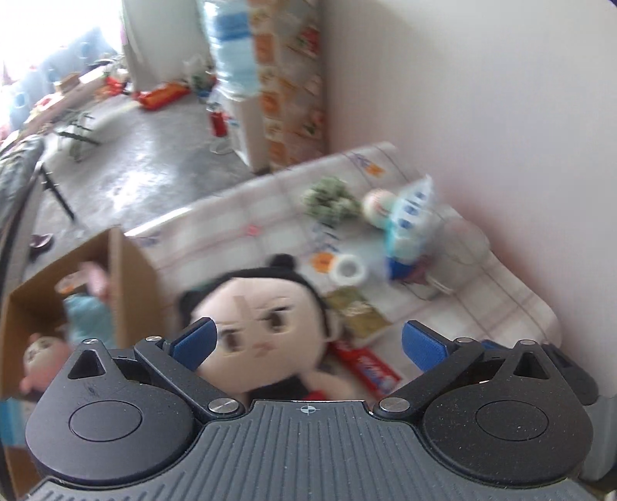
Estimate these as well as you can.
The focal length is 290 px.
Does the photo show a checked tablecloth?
yes
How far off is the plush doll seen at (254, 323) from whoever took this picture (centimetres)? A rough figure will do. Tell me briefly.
About 24 centimetres.
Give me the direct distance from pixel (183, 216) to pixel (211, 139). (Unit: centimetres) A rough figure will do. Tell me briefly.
Close to 110 centimetres.
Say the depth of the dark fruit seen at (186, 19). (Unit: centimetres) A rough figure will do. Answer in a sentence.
This photo doesn't show any dark fruit.
